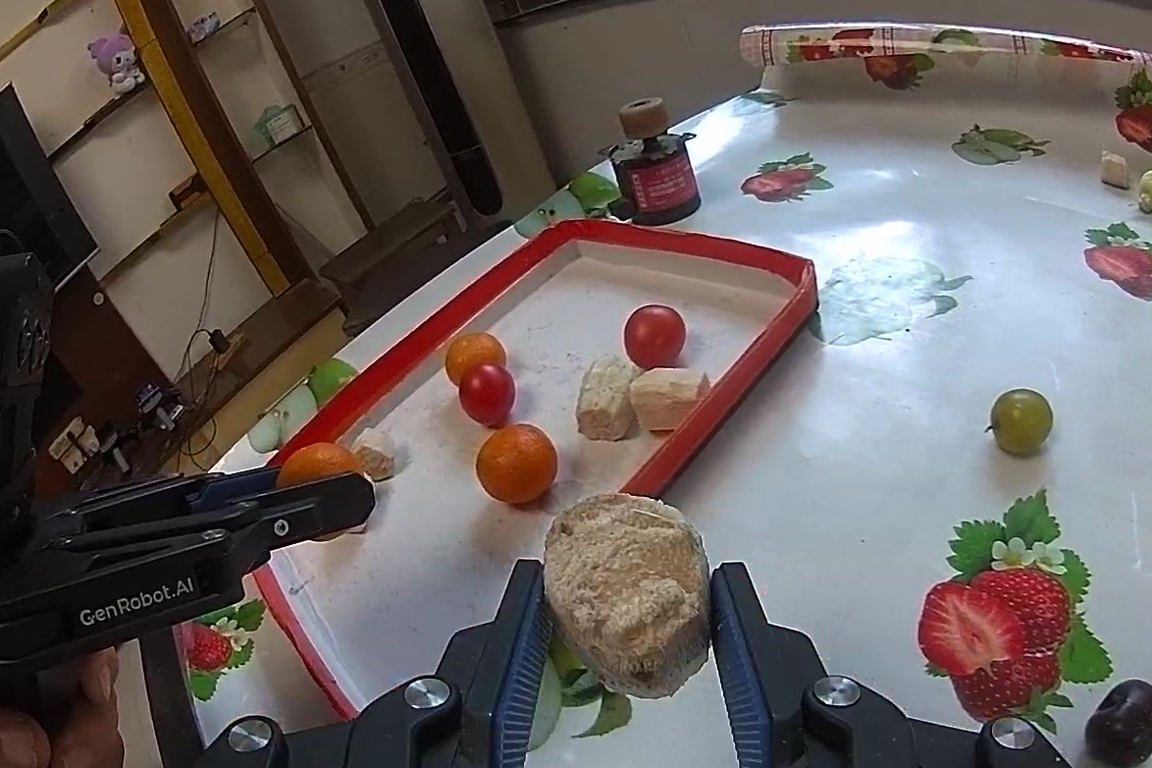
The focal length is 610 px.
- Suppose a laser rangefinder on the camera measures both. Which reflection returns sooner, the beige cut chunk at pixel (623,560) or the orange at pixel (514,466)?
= the beige cut chunk
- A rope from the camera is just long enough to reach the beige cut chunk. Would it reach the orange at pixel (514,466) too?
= no
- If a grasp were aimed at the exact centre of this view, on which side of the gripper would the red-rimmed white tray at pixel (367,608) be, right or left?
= left
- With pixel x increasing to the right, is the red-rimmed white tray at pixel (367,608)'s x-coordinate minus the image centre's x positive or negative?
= negative
